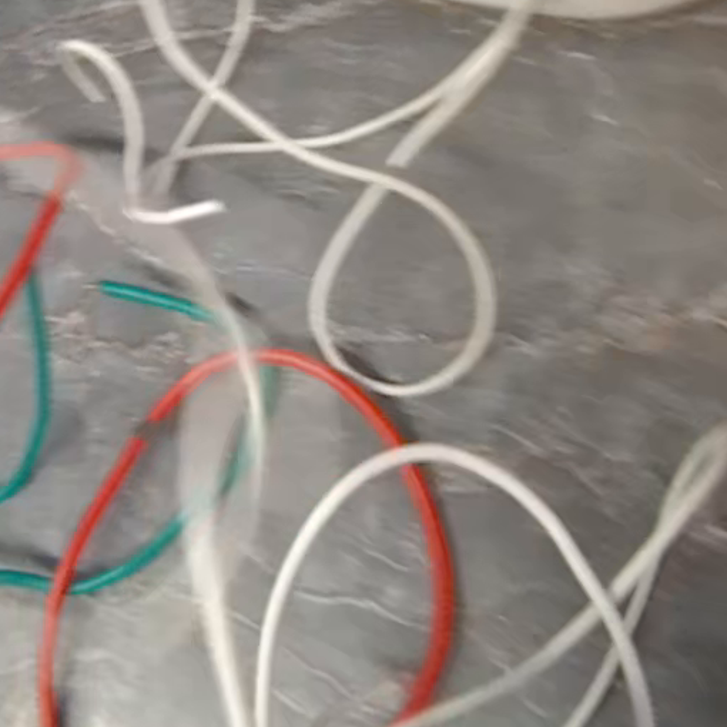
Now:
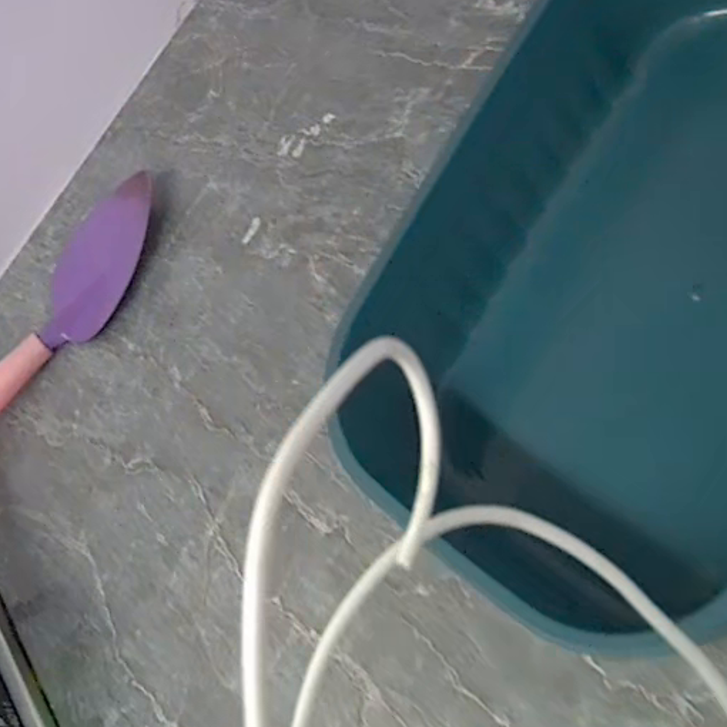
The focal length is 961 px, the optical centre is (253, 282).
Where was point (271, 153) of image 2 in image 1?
out of view
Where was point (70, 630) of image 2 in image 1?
out of view
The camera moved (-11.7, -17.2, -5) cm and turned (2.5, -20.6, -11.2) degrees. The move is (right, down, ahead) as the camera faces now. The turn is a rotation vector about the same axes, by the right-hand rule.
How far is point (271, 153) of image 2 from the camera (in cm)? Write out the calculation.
In image 1: out of view, so can't triangulate
Depth by eye ≈ 52.3 cm
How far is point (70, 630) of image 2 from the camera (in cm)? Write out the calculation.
In image 1: out of view, so can't triangulate
Depth by eye ≈ 47.8 cm
